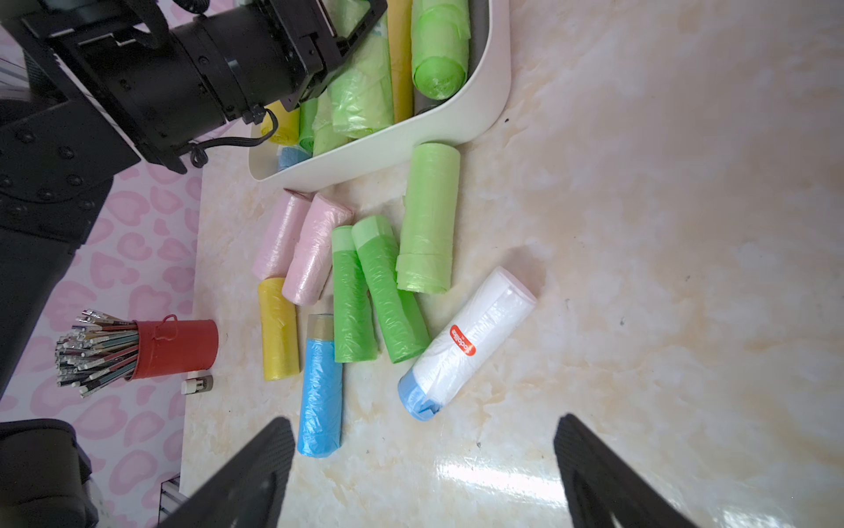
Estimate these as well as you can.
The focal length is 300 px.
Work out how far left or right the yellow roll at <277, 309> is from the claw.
201 millimetres to the left
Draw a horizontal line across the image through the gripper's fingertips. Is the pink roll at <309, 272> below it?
no
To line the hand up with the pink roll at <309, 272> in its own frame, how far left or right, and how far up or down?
143 millimetres to the left, 89 millimetres down
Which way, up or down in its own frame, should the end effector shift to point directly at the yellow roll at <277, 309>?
down
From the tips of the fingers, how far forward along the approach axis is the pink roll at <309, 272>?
around 273 millimetres
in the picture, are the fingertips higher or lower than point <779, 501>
higher
